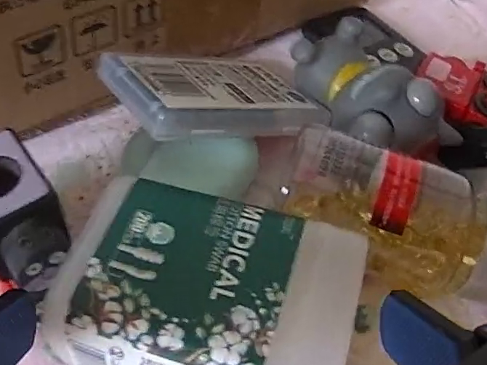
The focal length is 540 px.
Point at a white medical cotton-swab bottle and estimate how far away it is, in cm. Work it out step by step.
Location: (208, 283)
Edges: (61, 268), (349, 342)
Span in the image = √((349 − 61)² + (342 − 268)²) = 297 px
Actual span ≈ 8.2 cm
Depth = focal length × actual span / span in the image = 540 × 8.2 / 297 = 14.9 cm
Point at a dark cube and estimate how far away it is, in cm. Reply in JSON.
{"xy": [3, 203], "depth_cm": 15.1}
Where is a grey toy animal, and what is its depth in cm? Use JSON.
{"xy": [374, 94], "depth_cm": 20.2}
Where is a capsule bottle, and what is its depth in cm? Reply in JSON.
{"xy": [403, 216], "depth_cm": 16.8}
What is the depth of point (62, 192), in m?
0.215
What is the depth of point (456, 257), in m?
0.167
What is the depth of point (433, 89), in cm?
20.6
